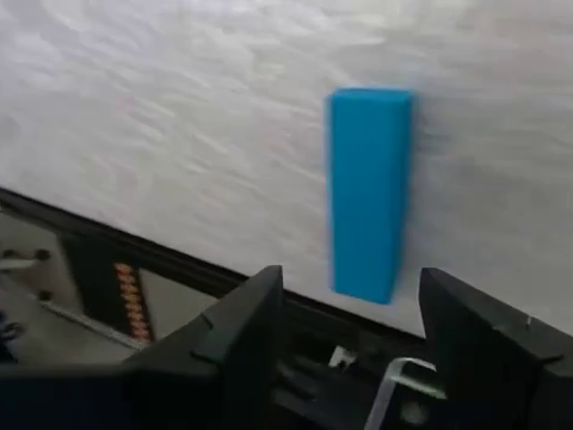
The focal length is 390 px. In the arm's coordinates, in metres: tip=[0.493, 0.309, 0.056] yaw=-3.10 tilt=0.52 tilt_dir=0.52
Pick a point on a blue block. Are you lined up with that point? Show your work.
Blue block: pixel (370, 190)
Spot straight below the gripper: (392, 224)
Gap right in the image ≈ -0.009 m
Gap up in the image ≈ 0.011 m
Image right, in the arm's axes = (cos(yaw), sin(yaw)) = (cos(-3.10), sin(-3.10)) = (-0.999, -0.042)
Image up, in the arm's axes = (-sin(yaw), cos(yaw)) = (0.042, -0.999)
Move = gap right · image right + gap up · image up = -0.009 · (-0.999, -0.042) + 0.011 · (0.042, -0.999) = (0.009, -0.011) m
Target = tip + move = (0.493, 0.309) + (0.009, -0.011) = (0.502, 0.298) m
Length of the move = √(0.009² + (-0.011)²) = 0.014 m
Lined up (within 0.02 m)? 0.014 < 0.02, so yes
